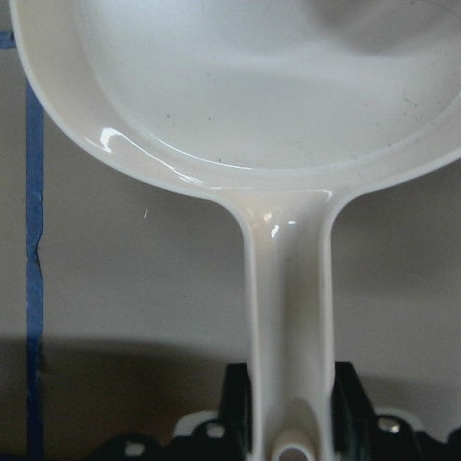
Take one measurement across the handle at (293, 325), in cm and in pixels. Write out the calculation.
True size ≈ 2.9 cm
Opposite edges: (250, 325), (331, 325)
Apparent size = 331 − 250 = 81 px
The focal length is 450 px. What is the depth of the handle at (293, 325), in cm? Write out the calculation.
Distance from the camera = focal length × true size ÷ apparent size = 450 × 2.9 ÷ 81 = 16.1 cm
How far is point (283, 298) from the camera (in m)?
0.161
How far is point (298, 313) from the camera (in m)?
0.159
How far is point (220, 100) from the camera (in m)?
0.215
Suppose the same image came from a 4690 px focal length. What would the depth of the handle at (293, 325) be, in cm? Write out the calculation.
Distance from the camera = focal length × true size ÷ apparent size = 4690 × 2.9 ÷ 81 = 167.9 cm
